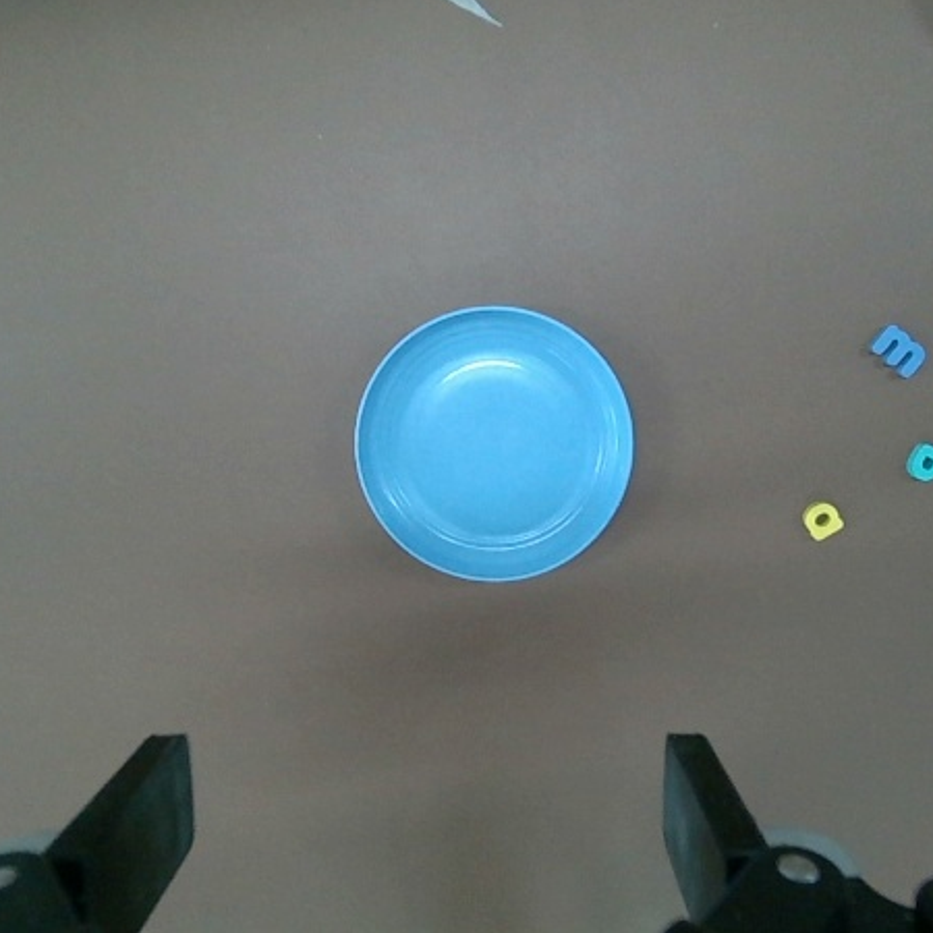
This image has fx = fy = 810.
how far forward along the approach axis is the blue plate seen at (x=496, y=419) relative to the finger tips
~17in
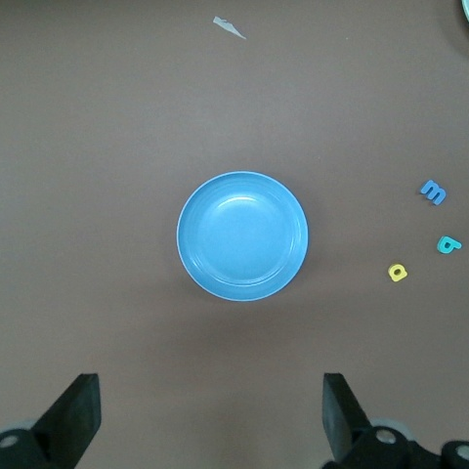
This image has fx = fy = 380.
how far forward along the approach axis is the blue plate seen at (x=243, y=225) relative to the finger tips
~17in
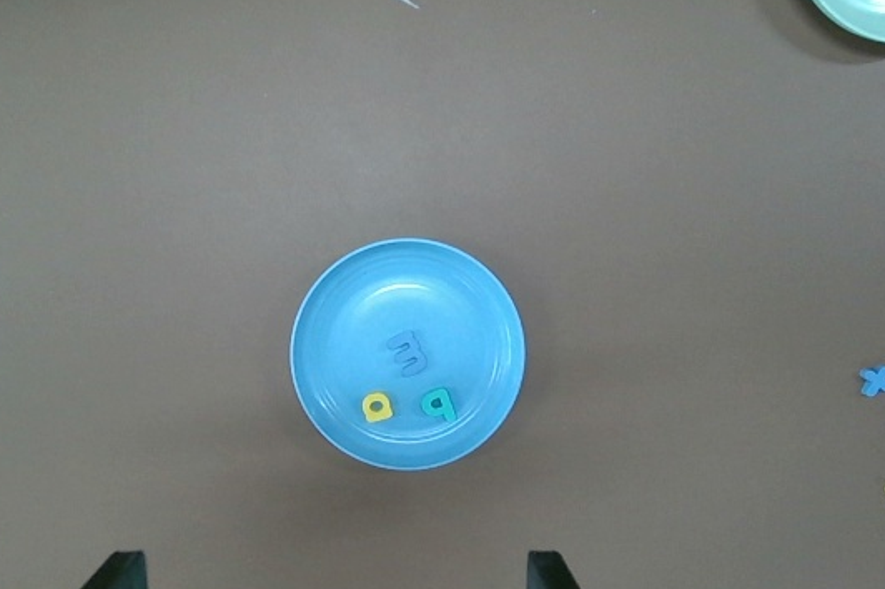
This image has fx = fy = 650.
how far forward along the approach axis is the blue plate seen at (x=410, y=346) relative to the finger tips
~16in
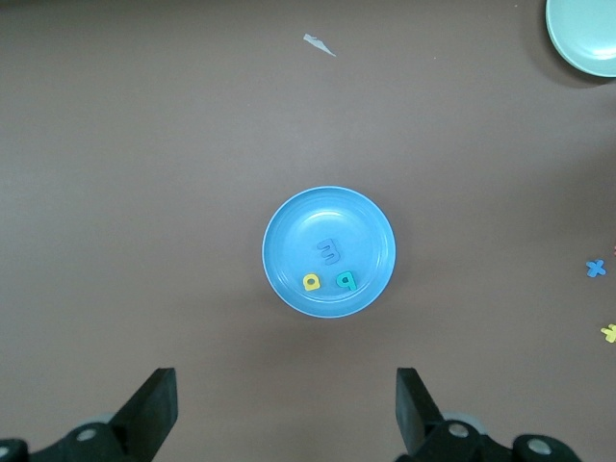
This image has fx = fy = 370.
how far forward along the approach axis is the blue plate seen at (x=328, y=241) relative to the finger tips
~16in
